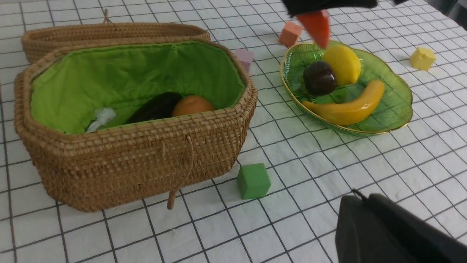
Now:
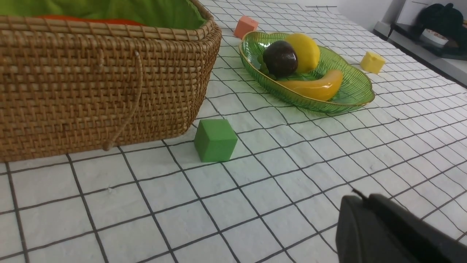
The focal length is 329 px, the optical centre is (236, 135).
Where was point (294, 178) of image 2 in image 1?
[321, 212]
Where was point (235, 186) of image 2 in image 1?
[269, 222]
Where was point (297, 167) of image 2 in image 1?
[324, 199]
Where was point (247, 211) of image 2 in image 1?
[277, 247]
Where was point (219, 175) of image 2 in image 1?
[256, 211]
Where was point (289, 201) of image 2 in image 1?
[313, 236]
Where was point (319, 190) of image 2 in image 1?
hidden
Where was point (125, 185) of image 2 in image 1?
[184, 225]
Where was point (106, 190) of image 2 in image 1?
[171, 231]
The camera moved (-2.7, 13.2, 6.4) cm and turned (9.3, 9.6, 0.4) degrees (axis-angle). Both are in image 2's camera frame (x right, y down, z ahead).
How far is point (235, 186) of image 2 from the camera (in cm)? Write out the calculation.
Same point in image 1: (269, 222)
Lens distortion: small
Corrected for the turn = (269, 222) rotated by (-9.3, -9.6, -0.4) degrees = (215, 282)
Parallax in y = 282 - 186 = 96 px
Pixels from centre = 282 - 135 = 147 px
Depth = (focal length × move down - pixels from centre × move ahead) / parallax = (329 × 13.2 - 147 × 6.4) / 96 = (4342.8 - 940.8) / 96 = 3402 / 96 = 35.4 cm
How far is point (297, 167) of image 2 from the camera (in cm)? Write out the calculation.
Same point in image 1: (324, 199)
Lens distortion: small
Corrected for the turn = (324, 199) rotated by (-9.3, -9.6, -0.4) degrees = (270, 253)
Parallax in y = 253 - 167 = 86 px
Pixels from centre = 253 - 135 = 118 px
Depth = (focal length × move down - pixels from centre × move ahead) / parallax = (329 × 13.2 - 118 × 6.4) / 86 = (4342.8 - 755.2) / 86 = 3587.6 / 86 = 41.7 cm
